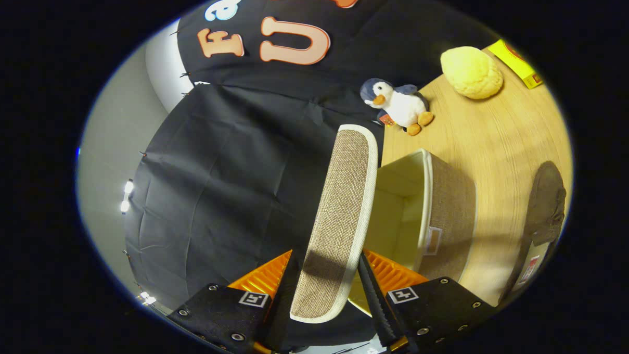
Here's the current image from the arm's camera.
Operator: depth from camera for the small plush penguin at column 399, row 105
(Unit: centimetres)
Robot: 40 centimetres
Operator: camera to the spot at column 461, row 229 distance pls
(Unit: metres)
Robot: 0.17 metres
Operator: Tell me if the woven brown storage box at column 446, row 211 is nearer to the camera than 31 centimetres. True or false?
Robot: true
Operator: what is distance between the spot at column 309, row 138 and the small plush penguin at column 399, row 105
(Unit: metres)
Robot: 0.58 metres
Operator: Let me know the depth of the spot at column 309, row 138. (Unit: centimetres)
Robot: 91 centimetres
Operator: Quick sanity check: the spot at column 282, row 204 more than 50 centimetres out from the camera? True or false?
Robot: true
